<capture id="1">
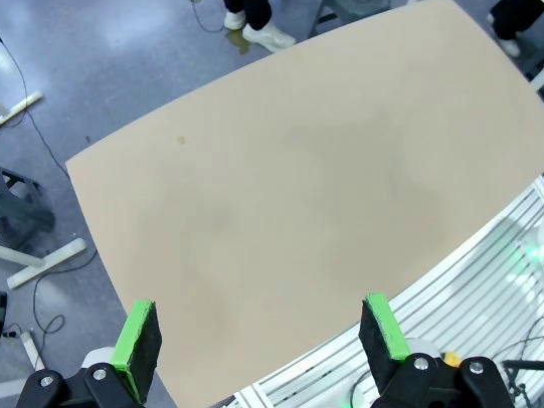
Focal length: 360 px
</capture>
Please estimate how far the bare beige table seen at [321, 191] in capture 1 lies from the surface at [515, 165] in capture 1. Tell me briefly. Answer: 509 millimetres or so.
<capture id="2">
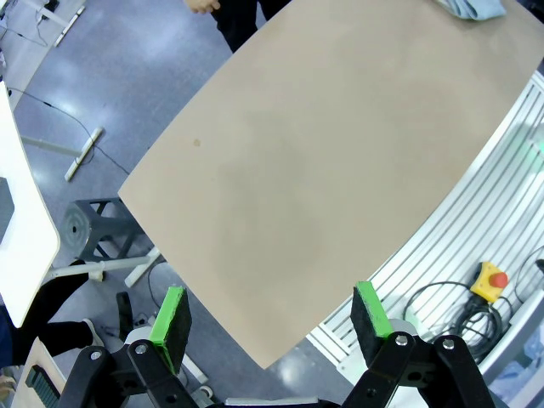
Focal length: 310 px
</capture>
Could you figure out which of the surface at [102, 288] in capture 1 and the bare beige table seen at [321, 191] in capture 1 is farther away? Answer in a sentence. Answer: The surface at [102, 288] in capture 1, it's more distant.
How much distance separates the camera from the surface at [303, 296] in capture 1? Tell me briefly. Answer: Approximately 661 millimetres.
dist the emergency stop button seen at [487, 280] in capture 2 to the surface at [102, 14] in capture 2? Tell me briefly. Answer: approx 3202 millimetres
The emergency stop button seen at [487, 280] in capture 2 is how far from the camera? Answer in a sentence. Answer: I'd estimate 592 millimetres.
